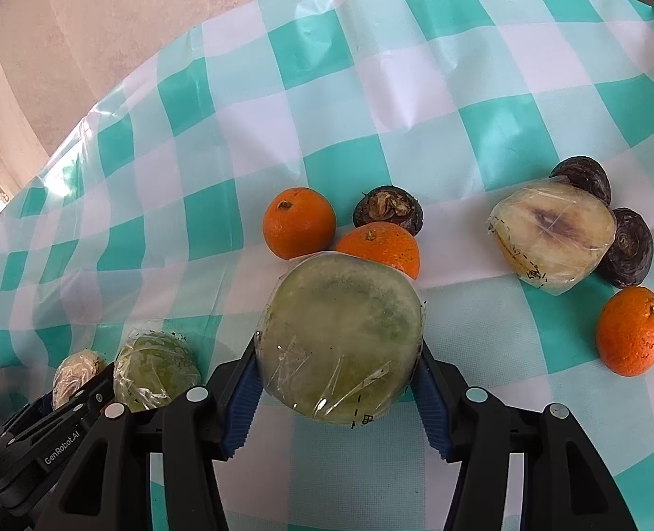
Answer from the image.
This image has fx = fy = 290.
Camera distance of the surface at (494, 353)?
11 cm
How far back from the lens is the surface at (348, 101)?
18 cm
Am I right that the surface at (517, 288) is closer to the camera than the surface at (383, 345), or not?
Nope
